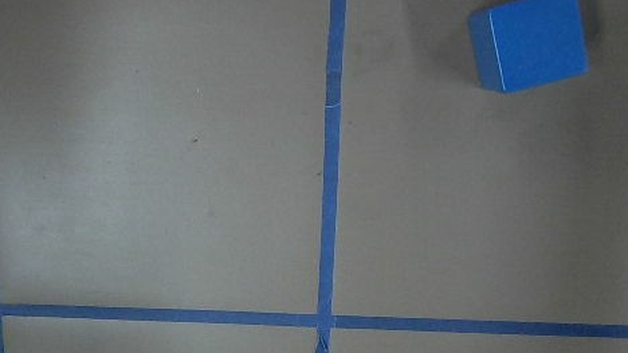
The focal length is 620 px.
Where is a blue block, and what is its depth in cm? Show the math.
Position in the image: (528, 40)
Edge pixels: (475, 57), (581, 28)
Apparent span = √((581 − 475)² + (57 − 28)²) = 110 px
Physical span ≈ 6.2 cm
Distance from the camera = focal length × physical span / apparent span = 620 × 6.2 / 110 = 34.9 cm
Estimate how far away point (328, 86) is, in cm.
41.4
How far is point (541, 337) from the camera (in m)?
0.450
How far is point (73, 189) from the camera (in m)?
0.440
